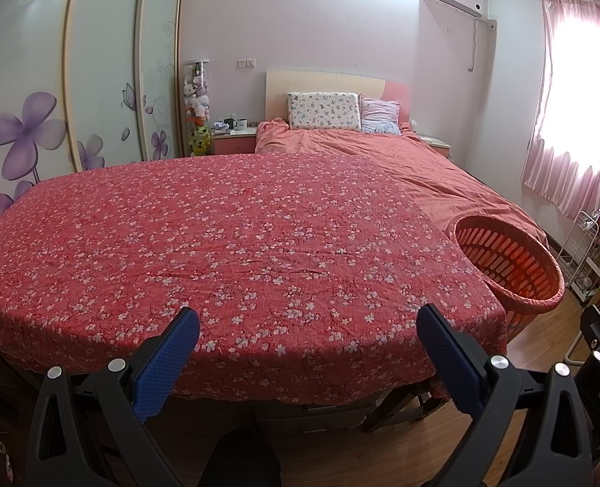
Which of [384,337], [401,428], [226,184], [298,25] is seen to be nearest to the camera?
[384,337]

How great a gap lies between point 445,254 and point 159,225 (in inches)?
17.34

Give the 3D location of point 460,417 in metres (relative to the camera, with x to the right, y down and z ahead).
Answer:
(0.624, 0.701, 0.722)

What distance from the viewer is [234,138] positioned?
2.119 meters

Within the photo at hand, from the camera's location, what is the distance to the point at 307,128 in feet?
7.149

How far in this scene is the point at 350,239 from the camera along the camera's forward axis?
1.201 ft

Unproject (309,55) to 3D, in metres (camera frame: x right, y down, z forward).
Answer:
(0.075, -1.824, 2.074)

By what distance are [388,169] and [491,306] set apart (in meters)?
1.339

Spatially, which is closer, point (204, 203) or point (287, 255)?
point (287, 255)

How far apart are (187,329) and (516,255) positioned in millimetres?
647

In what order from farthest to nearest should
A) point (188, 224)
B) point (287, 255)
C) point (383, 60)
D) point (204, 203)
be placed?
point (383, 60), point (204, 203), point (188, 224), point (287, 255)

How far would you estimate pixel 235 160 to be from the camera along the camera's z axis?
2.107ft

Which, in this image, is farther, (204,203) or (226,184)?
(226,184)

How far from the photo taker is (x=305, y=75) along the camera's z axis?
2133mm

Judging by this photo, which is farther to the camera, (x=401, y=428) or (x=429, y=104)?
(x=429, y=104)

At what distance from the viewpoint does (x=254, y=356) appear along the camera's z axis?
0.711 ft

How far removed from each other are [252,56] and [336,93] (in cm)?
90.2

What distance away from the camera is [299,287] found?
28.6cm

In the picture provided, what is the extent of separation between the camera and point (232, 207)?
43.1 centimetres

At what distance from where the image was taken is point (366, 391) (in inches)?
10.13

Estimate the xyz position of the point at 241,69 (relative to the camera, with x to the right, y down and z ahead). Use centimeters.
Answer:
(-57.9, -167.3, 208.1)

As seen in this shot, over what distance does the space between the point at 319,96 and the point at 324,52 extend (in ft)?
1.698

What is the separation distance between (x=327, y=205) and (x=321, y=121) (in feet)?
6.636
